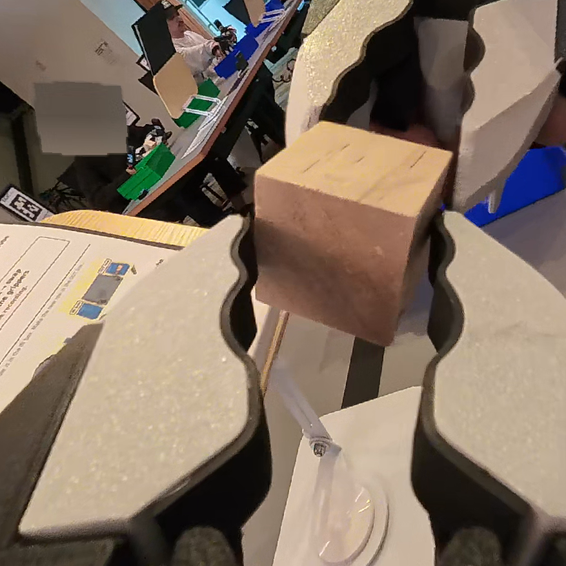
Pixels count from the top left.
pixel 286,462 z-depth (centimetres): 54.2
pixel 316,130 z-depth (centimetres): 13.6
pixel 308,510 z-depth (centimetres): 46.7
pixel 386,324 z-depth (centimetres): 12.5
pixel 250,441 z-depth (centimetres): 7.3
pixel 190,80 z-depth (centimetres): 286.4
